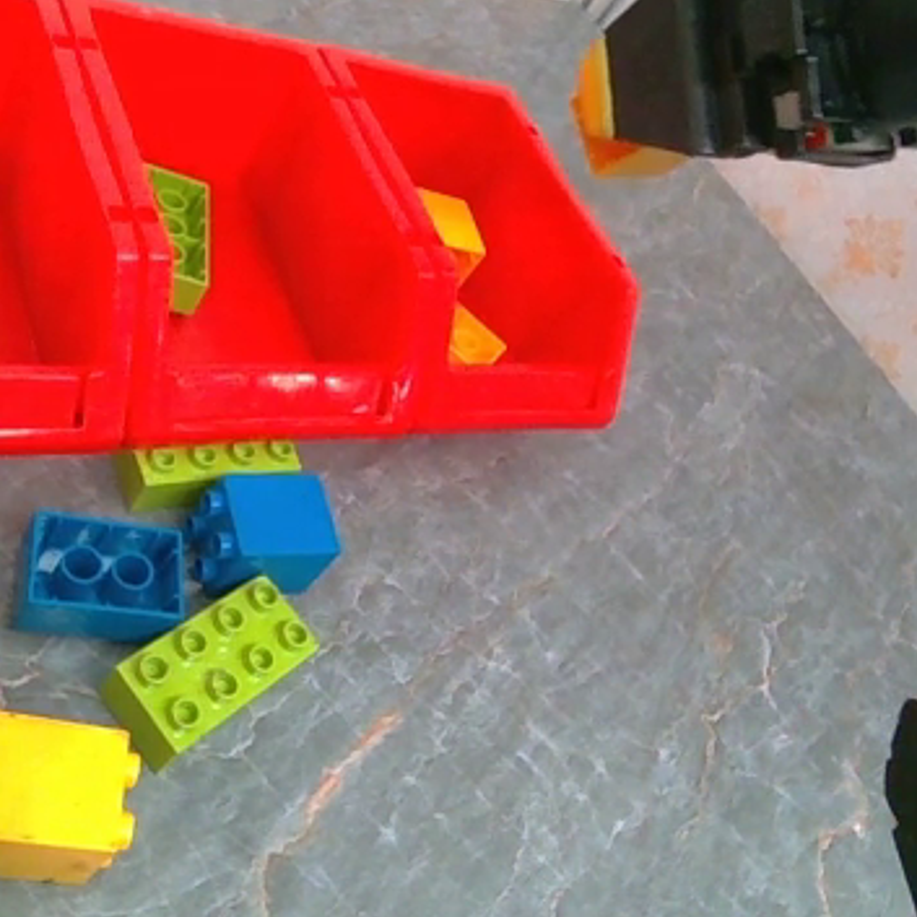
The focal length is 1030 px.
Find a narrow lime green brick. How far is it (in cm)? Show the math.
Pixel: (164, 476)
Endpoints: (121, 482), (300, 466)
Span in pixels = sqrt((300 - 121)^2 + (482 - 466)^2) = 180 px
True span ≈ 6.6 cm
Depth = focal length * true span / span in pixels = 1030 * 6.6 / 180 = 37.8 cm
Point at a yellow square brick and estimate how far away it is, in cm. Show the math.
Pixel: (37, 814)
Endpoints: (30, 879), (54, 720)
Span in pixels = sqrt((54 - 30)^2 + (879 - 720)^2) = 161 px
True span ≈ 4.1 cm
Depth = focal length * true span / span in pixels = 1030 * 4.1 / 161 = 26.2 cm
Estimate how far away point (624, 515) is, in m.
0.49
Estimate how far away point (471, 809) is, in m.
0.35
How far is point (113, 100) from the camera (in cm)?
36.3
